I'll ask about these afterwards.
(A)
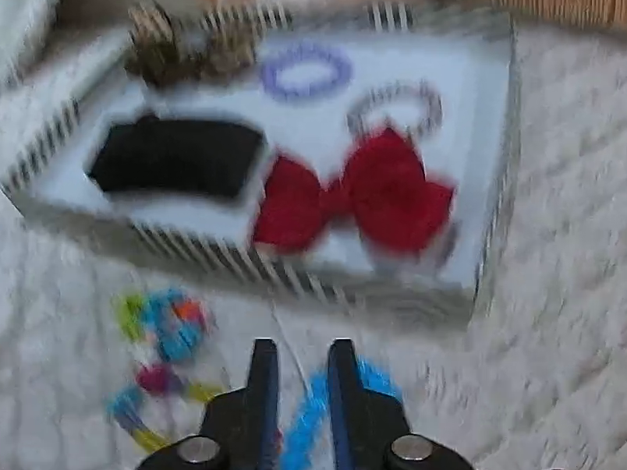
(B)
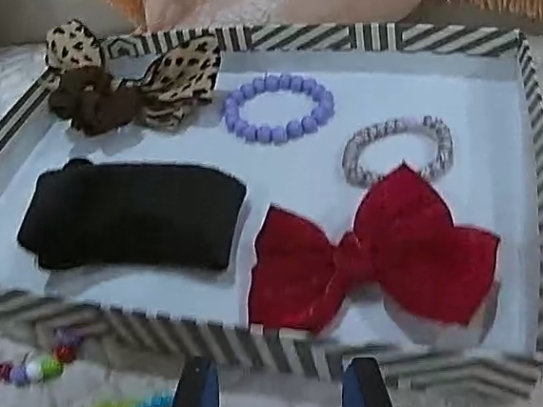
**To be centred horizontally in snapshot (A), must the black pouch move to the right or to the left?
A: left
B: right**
B

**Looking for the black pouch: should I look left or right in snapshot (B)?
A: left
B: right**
A

